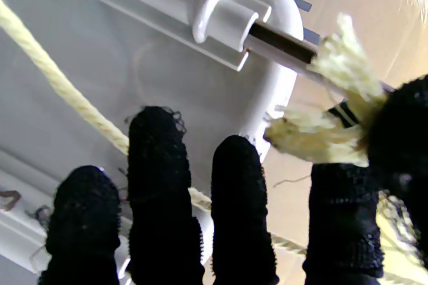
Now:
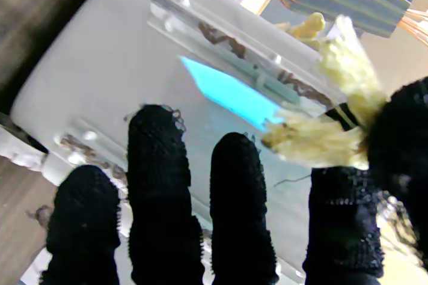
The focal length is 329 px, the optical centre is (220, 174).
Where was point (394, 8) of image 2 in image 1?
out of view
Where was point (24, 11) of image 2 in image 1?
out of view
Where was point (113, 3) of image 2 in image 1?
out of view
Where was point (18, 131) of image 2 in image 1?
out of view
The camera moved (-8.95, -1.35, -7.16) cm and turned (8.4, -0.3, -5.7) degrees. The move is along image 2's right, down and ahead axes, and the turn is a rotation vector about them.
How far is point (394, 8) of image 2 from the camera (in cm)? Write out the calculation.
Match in image 1: out of view, so can't triangulate
Depth ~ 44.9 cm
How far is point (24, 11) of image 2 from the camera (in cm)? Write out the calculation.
Match in image 1: out of view, so can't triangulate
Depth ~ 22.0 cm
